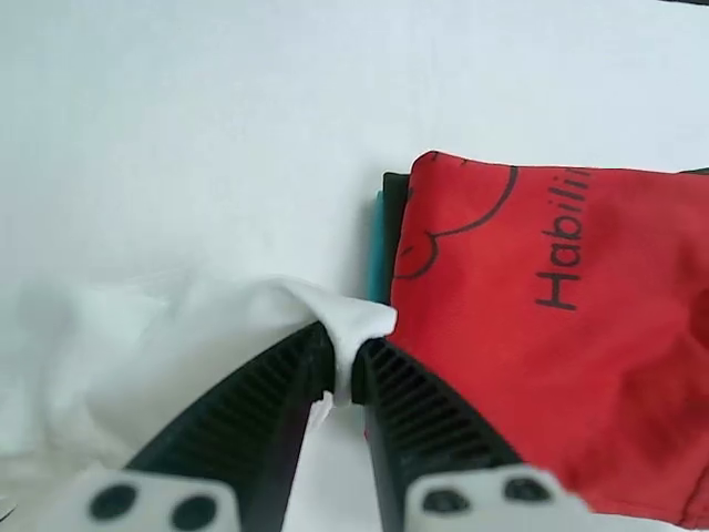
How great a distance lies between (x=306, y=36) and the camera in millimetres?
320

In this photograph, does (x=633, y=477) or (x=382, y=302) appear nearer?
(x=633, y=477)

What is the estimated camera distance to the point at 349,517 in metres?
0.232

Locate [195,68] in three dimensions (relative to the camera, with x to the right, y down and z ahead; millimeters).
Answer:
(-103, -120, 304)

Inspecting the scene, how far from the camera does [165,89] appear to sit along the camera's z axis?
0.975ft

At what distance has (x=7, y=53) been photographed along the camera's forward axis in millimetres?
295

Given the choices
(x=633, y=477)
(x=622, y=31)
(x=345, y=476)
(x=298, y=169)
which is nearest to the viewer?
(x=633, y=477)

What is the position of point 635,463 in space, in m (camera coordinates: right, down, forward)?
(0.105, 0.077, 0.195)

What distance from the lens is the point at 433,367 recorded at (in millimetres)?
198

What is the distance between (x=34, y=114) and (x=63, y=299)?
114 mm

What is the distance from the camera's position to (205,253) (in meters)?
0.267

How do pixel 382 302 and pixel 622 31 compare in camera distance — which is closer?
pixel 382 302

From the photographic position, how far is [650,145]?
0.317 meters

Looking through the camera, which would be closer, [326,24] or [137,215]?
[137,215]

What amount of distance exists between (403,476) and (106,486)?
46 mm

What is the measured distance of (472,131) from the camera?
0.308m

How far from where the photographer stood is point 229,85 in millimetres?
302

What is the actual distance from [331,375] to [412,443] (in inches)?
1.81

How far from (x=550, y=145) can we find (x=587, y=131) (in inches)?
1.12

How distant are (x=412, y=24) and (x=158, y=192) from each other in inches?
7.67

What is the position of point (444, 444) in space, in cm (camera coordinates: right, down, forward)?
(1.4, 3.2, 8.9)

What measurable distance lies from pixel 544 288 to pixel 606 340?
0.032 metres

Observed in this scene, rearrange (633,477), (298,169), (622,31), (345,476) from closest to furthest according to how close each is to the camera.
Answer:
(633,477) → (345,476) → (298,169) → (622,31)
